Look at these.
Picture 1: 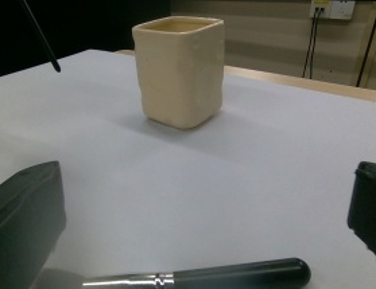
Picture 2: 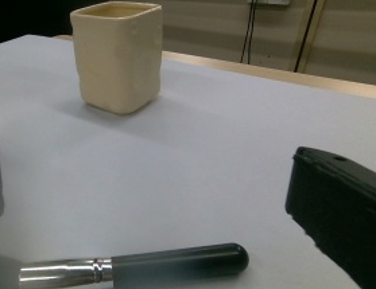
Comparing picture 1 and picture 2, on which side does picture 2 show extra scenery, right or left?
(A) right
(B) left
(A) right

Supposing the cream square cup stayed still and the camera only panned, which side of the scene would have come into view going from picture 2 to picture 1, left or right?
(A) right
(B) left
(B) left

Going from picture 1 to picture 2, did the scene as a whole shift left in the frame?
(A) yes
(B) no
(A) yes

